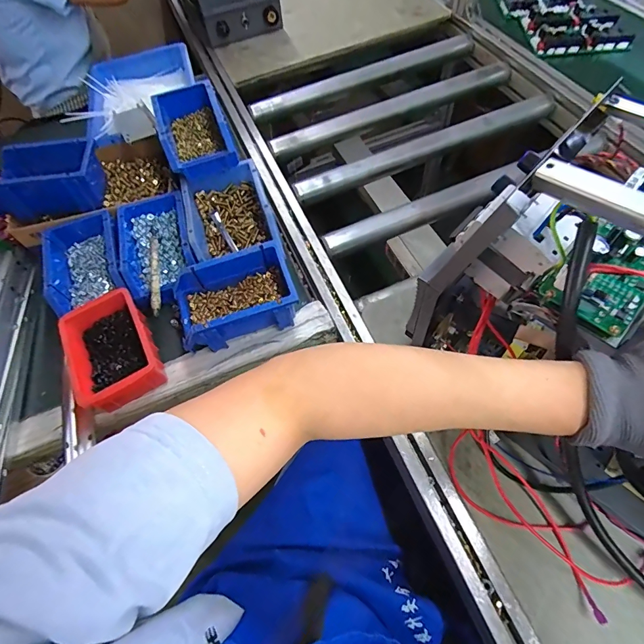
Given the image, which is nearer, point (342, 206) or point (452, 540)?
point (452, 540)

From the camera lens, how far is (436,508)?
0.43m

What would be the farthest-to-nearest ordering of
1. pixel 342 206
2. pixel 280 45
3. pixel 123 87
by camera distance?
pixel 342 206 > pixel 280 45 > pixel 123 87

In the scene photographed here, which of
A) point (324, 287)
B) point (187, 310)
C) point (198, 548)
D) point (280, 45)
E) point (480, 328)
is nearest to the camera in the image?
point (198, 548)

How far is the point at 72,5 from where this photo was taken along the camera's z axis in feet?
2.78

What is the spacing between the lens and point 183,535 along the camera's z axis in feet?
0.62

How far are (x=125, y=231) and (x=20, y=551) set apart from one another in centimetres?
51.1

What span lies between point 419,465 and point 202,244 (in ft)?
1.41

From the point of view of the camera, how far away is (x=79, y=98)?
1.01m

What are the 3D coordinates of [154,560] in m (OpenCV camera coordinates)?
(-0.080, 0.114, 0.180)

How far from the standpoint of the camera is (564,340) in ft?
0.89

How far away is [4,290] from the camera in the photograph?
0.58 metres

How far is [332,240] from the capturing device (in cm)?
66.2

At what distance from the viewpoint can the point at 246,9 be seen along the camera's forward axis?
0.94 meters

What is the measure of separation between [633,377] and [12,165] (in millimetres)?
858

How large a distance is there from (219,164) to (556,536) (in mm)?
657

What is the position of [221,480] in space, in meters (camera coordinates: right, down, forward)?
(-0.056, 0.088, 0.209)

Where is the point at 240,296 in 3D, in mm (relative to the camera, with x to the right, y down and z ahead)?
(-117, -36, 539)

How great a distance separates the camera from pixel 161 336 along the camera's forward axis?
543 mm

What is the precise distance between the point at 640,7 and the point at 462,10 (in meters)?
0.40

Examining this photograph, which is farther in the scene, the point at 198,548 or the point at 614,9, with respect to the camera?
the point at 614,9

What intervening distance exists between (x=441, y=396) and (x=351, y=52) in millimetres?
1000
